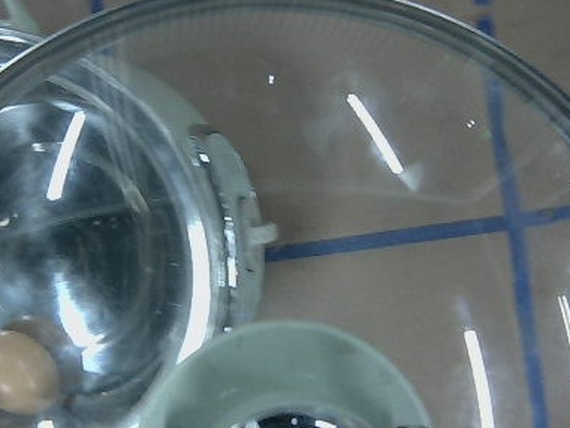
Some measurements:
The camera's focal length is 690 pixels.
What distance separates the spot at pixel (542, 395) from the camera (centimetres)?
Roughly 44.9 cm.
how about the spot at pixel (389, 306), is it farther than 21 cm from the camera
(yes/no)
yes
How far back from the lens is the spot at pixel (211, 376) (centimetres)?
Roughly 16.4 cm from the viewpoint.
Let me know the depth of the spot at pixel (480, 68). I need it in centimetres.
Depth: 20.3 cm.
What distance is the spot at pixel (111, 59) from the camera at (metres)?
Estimated at 0.209 m.
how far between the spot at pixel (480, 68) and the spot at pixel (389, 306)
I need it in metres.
It's about 0.267 m.
